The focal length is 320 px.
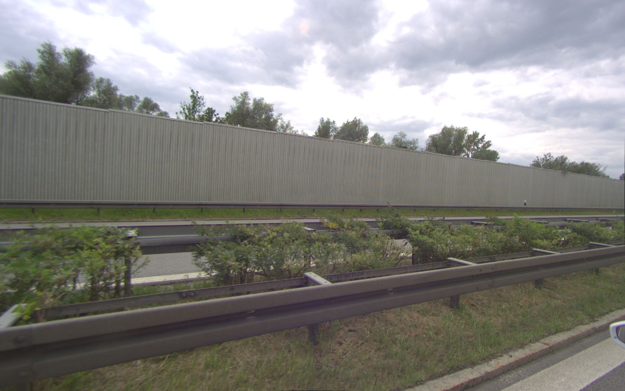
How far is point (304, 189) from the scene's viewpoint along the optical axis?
19338mm

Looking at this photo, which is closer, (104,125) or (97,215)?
(97,215)

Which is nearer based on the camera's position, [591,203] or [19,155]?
[19,155]

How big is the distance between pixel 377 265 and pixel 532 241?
3354mm

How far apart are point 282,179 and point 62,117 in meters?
10.3

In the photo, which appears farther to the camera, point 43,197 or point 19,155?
point 19,155

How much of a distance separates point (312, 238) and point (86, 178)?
14.3m

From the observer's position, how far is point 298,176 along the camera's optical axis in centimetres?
1904

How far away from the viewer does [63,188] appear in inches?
531

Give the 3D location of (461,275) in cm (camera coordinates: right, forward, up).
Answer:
(160, 350, -82)

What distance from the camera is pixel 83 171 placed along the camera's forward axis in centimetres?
1378

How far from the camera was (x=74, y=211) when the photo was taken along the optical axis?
40.3 ft

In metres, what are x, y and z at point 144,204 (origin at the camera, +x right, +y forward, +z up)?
(-7.08, 13.32, -0.25)

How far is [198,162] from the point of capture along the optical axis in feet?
53.0

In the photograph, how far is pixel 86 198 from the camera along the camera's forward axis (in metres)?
12.3

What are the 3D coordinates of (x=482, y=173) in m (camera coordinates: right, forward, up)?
(14.96, 28.58, 2.07)

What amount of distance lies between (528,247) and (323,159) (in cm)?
1520

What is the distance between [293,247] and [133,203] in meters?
12.0

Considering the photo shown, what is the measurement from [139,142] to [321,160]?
9851 mm

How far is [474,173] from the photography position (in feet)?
91.8

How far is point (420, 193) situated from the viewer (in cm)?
2449

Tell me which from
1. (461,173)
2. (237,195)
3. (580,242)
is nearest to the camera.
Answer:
(580,242)

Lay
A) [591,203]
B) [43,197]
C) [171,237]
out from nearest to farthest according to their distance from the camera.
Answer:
[171,237] < [43,197] < [591,203]
